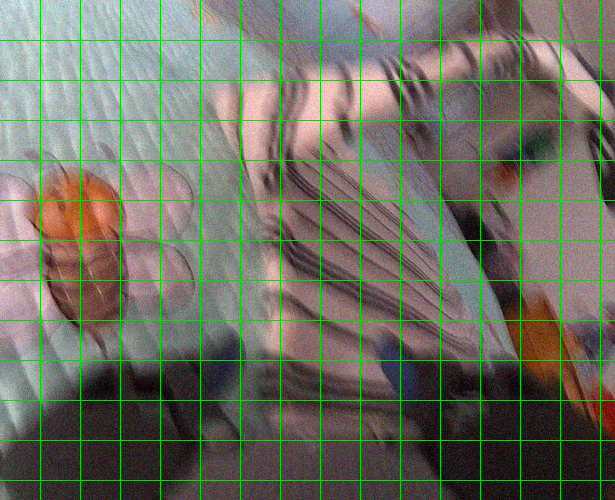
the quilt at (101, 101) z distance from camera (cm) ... 16.9
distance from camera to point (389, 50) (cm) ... 191.7
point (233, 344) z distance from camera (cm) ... 11.9
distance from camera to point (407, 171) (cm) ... 104.6
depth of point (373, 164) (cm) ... 65.5
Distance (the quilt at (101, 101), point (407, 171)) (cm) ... 101.7
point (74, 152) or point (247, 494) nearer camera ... point (247, 494)
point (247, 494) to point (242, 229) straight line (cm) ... 17.9
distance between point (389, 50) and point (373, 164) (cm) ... 183.5
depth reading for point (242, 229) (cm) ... 21.0
